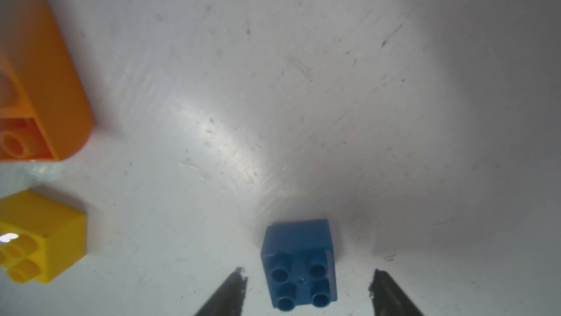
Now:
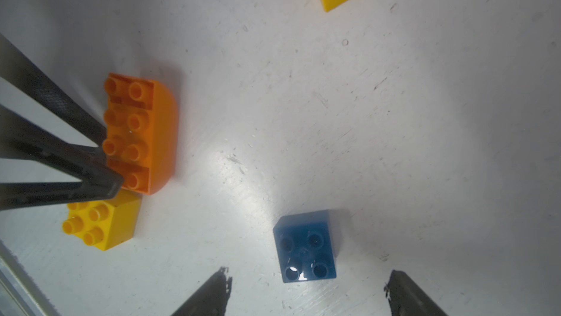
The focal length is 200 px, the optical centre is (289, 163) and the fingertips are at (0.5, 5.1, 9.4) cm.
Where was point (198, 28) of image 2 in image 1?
out of view
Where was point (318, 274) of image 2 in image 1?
[319, 303]
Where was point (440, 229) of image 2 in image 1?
[458, 224]
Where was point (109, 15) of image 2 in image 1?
out of view
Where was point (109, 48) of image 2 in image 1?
out of view
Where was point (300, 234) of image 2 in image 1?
[297, 263]
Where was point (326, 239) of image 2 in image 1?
[329, 263]
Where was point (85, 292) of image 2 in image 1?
out of view
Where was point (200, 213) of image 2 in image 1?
[163, 232]
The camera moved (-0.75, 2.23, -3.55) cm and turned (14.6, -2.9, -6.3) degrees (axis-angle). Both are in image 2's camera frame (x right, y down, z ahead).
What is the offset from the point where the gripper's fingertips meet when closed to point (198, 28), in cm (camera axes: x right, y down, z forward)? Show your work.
Same point in image 1: out of view, so can't triangulate
Depth ~ 12.3 cm
Right of the camera ~ -5.6 cm
Down from the camera ~ -7.8 cm
Offset = (right, down, depth) - fingertips = (-5.6, -7.8, 12.3) - (0.5, 5.1, 9.4) = (-6.1, -12.9, 2.9) cm
Between the fingers? no
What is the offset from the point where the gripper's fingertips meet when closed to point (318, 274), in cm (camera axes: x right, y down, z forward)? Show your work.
Same point in image 1: (319, 303)
Lens distortion: small
Without the rotation = (319, 303) rotated by (-14.6, 2.9, 6.3) degrees = (316, 404)
Disparity in y = 404 - 274 = 130 px
Pixels from centre = 404 - 163 = 241 px
Depth = (focal length * move down - pixels from centre * move ahead) / disparity = (200 * 2.23 - 241 * (-3.55)) / 130 = (446 - (-855.55)) / 130 = 1301.55 / 130 = 10.0 cm
Right of the camera ~ 1.5 cm
Down from the camera ~ 5.1 cm
Offset = (right, down, depth) - fingertips = (1.5, 5.1, 10.0) - (0.5, 5.1, 9.4) = (1.0, 0.0, 0.6) cm
Between the fingers? yes
